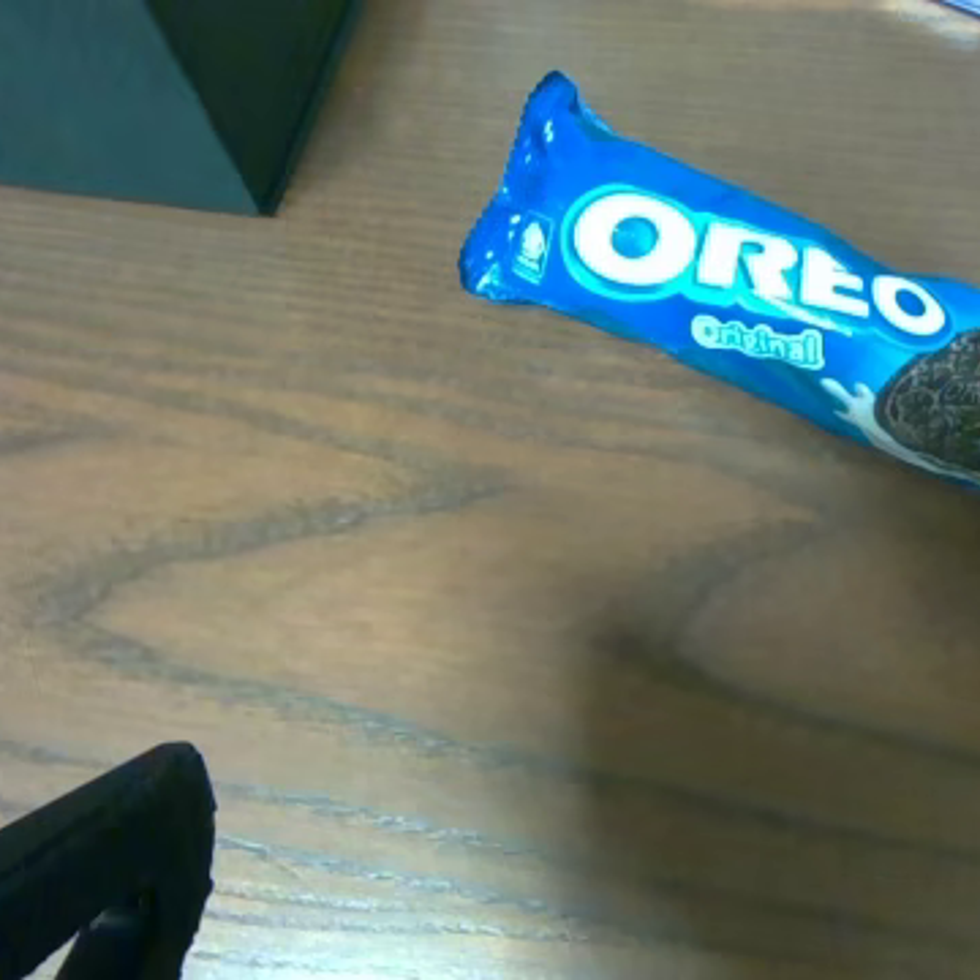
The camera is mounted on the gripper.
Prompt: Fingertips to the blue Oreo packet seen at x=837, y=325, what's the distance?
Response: 129 mm.

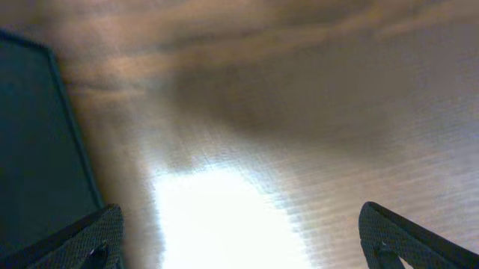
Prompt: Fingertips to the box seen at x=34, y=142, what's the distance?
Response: 106 mm.

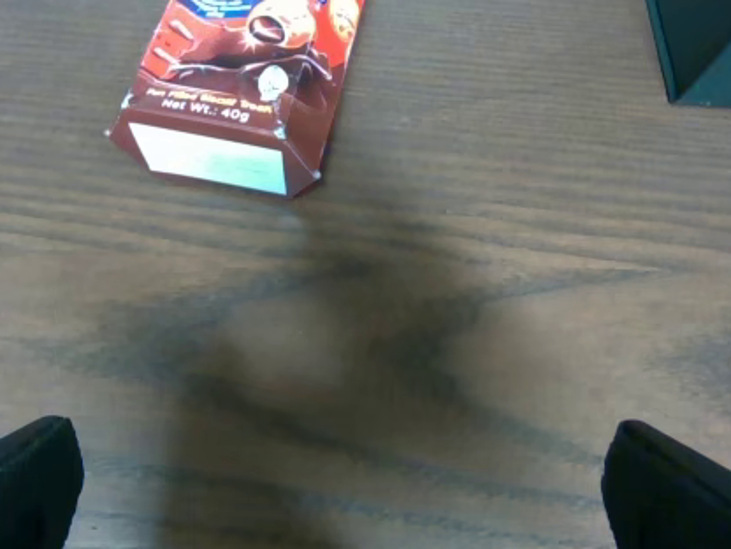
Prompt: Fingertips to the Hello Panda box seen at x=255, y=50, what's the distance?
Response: 147 mm.

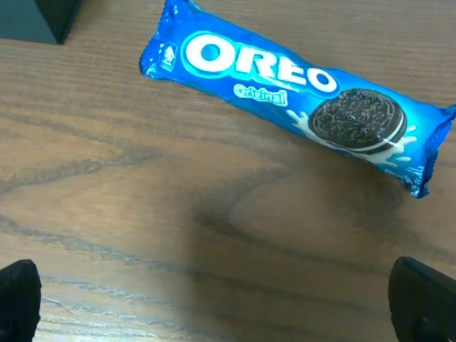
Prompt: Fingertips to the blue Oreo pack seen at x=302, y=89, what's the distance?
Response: 130 mm.

